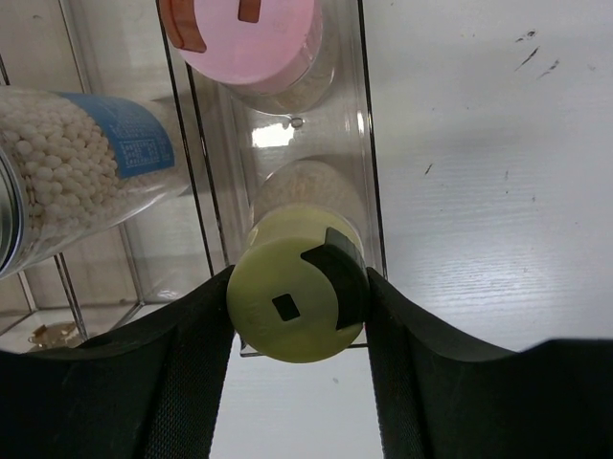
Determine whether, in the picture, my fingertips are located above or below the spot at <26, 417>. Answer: Above
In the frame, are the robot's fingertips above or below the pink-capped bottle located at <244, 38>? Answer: Below
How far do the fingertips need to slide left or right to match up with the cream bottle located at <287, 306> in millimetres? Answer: Left 2 millimetres
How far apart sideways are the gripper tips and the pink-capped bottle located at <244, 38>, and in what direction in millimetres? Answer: Left 15 millimetres
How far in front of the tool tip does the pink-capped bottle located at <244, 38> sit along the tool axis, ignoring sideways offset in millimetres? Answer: 33 millimetres
